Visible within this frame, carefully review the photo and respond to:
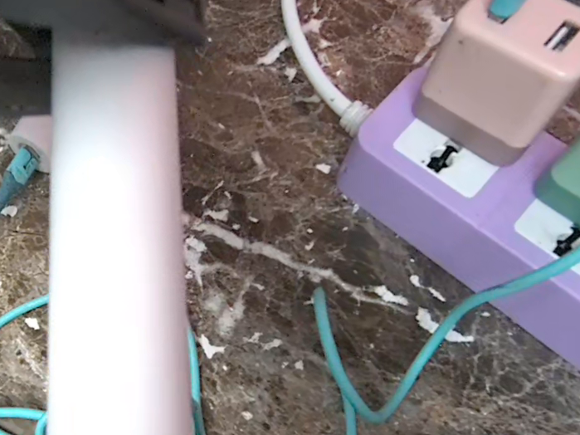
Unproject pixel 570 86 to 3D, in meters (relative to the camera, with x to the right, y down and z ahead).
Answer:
(0.077, -0.034, 0.208)

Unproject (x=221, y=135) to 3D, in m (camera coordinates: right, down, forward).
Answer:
(-0.033, -0.035, 0.270)

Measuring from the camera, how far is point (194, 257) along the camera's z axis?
24.0 centimetres

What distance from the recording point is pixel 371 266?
0.828 ft

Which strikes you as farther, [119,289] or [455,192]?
[455,192]

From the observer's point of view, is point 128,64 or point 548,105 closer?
point 128,64

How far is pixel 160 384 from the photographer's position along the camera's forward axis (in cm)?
8.3

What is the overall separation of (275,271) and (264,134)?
0.065 metres

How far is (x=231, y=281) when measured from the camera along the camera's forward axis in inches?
9.39

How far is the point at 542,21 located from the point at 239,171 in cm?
11.3

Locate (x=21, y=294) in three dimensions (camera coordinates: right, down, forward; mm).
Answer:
(-113, 30, 219)

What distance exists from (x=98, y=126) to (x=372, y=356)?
0.564 feet

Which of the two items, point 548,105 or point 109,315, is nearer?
point 109,315

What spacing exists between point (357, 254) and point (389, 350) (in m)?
0.039

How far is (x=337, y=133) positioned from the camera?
11.00 inches

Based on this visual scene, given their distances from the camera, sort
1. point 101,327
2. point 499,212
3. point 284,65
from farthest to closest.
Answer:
point 284,65, point 499,212, point 101,327

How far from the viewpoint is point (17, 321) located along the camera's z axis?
0.213 meters

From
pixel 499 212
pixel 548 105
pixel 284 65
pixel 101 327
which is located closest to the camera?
pixel 101 327

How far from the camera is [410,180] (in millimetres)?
236

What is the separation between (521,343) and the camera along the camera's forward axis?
24.8 cm

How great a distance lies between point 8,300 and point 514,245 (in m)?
0.192

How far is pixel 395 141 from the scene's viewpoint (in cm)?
24.2

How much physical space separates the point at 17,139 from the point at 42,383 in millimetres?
103
